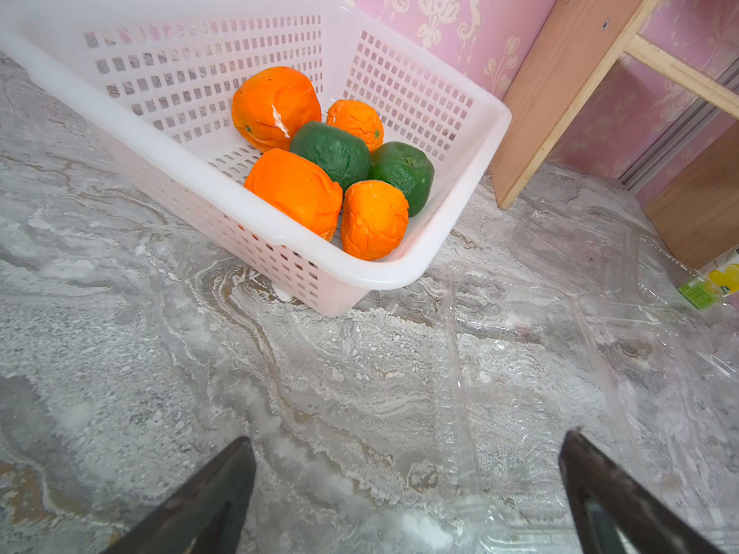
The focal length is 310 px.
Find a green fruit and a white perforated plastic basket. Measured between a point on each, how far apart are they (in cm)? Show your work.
Green fruit: at (401, 166), depth ~ 30.0 cm
White perforated plastic basket: at (149, 64), depth ~ 23.0 cm
Offset across the image ~ 19.2 cm
Depth offset = 30.0 - 23.0 = 7.0 cm
Distance = sqrt(offset across the image**2 + depth offset**2) = sqrt(19.2**2 + 7.0**2) = 20.4 cm
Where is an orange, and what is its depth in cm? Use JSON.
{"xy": [287, 179], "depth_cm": 21.4}
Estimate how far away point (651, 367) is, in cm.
35.7
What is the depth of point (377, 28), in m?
0.383
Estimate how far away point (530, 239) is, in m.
0.427
